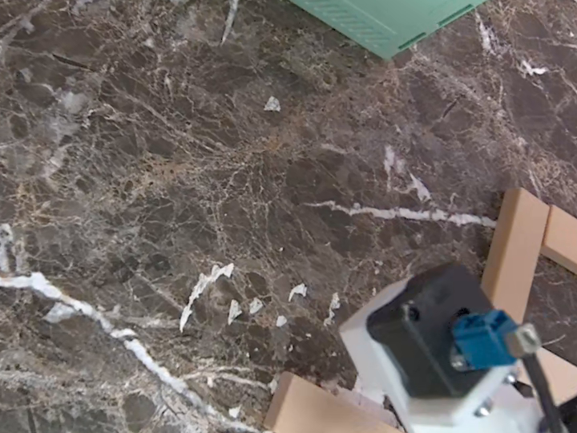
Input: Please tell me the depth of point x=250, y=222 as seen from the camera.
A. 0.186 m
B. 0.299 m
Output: B. 0.299 m
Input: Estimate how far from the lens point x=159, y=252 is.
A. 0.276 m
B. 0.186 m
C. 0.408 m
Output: A. 0.276 m
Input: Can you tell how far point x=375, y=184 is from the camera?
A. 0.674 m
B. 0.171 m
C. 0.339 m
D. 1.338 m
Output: C. 0.339 m
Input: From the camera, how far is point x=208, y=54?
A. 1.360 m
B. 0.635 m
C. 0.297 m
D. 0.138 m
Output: C. 0.297 m
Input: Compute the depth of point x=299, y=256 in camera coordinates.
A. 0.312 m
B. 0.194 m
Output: A. 0.312 m
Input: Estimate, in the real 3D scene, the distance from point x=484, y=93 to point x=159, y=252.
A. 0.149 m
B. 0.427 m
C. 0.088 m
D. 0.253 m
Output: D. 0.253 m
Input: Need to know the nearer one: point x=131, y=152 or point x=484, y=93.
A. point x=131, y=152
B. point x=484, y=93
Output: A. point x=131, y=152
